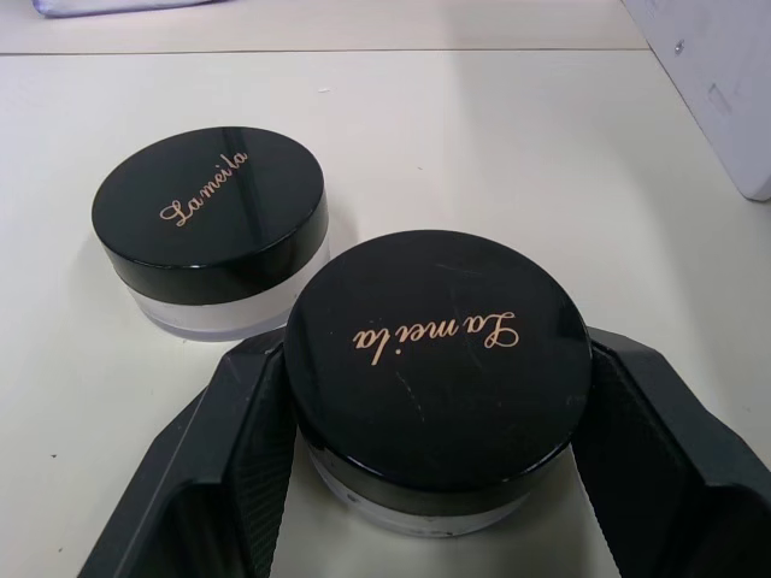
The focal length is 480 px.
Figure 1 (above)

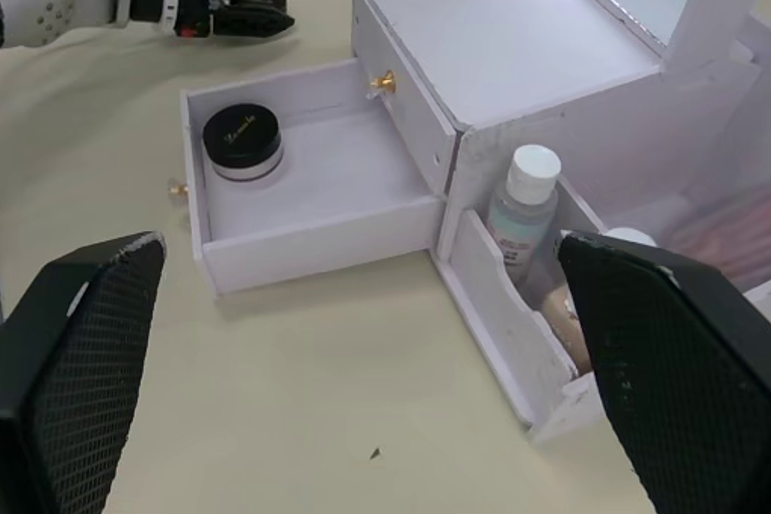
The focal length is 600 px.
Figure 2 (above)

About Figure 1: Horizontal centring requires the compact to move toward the right.
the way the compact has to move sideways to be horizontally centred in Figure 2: right.
